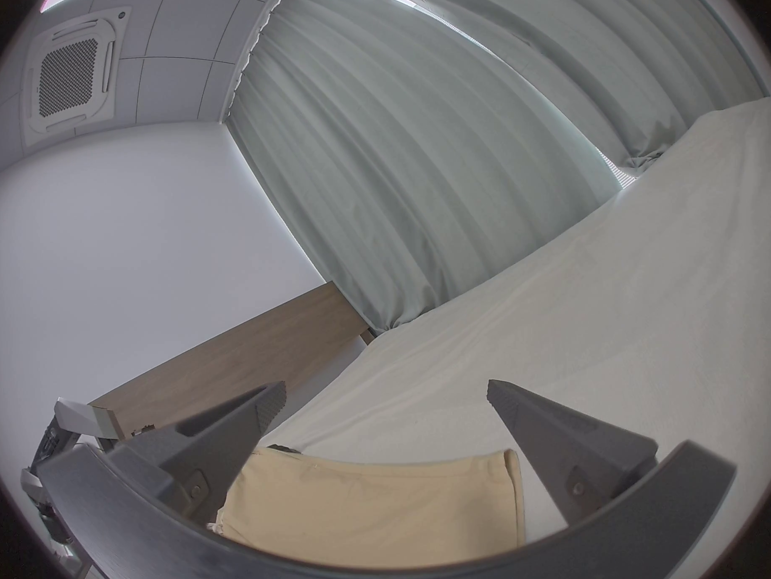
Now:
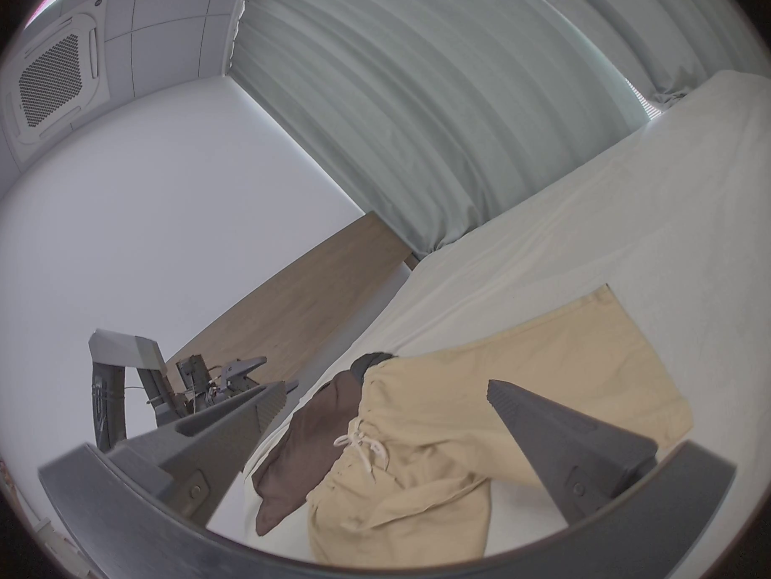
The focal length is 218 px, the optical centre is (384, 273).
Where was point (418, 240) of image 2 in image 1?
[375, 316]
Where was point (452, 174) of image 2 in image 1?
[409, 252]
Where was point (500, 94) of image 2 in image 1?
[459, 171]
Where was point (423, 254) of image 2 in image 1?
[379, 331]
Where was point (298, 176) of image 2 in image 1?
[264, 237]
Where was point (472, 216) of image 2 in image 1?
[428, 296]
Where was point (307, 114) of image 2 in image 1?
[282, 177]
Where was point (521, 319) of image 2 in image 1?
[409, 457]
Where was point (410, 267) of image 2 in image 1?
[366, 343]
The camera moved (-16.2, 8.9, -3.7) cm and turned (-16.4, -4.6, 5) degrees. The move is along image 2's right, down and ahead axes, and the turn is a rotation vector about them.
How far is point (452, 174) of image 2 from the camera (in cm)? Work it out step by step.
Same point in image 1: (409, 252)
Lens distortion: too large to triangulate
Estimated depth ~ 101.6 cm
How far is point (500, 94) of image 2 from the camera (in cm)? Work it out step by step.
Same point in image 1: (459, 171)
Lens distortion: too large to triangulate
Estimated depth ~ 67.8 cm
